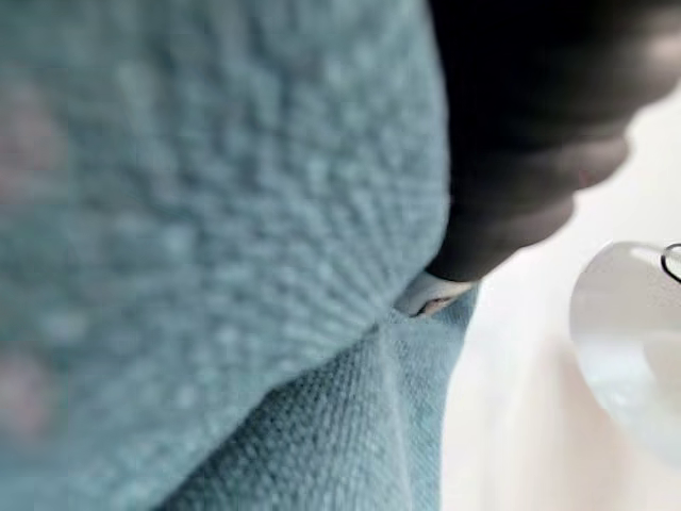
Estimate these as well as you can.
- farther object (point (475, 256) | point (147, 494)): Point (475, 256)
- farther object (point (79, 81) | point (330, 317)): Point (330, 317)
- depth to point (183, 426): 0.057 meters
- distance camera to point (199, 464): 0.062 meters
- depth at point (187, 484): 0.060 meters
